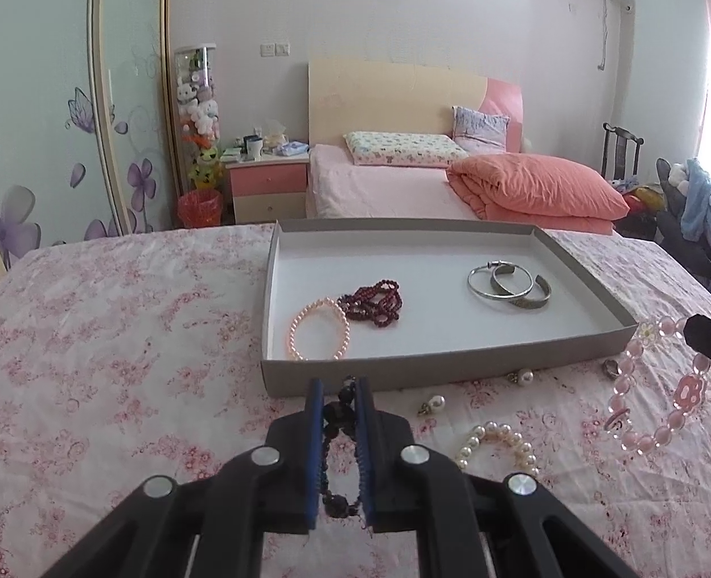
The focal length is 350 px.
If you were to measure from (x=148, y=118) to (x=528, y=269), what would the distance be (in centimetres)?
194.0

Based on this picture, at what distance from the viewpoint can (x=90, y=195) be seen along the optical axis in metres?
1.051

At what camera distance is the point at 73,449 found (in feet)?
0.513

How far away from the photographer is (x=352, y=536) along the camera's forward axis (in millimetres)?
145

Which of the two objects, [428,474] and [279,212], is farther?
[279,212]

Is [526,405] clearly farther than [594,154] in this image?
No

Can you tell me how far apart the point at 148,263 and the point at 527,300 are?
405 millimetres

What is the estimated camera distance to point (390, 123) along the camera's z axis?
2.021 metres

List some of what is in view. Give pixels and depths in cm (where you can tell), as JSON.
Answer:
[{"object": "grey tray", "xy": [398, 368], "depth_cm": 21.3}, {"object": "pink translucent bead bracelet", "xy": [654, 388]}, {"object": "black bead bracelet", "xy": [335, 464]}, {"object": "dark red bead strand", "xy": [373, 303]}, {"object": "white pearl bracelet", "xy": [500, 445]}, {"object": "pink pearl bracelet", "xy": [319, 329]}]

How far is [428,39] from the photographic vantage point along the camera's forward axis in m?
1.803

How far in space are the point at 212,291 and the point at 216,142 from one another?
190.1 centimetres

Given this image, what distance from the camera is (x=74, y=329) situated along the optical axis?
250mm

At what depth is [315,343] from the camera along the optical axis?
26.0 cm

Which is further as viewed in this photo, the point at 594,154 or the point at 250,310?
the point at 594,154

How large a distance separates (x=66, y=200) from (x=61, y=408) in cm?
114.4

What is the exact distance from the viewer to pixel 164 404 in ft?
0.662

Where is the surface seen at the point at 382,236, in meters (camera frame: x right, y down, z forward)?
(0.030, -0.059, 0.387)

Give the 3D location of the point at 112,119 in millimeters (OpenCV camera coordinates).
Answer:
(-1038, -756, 1118)
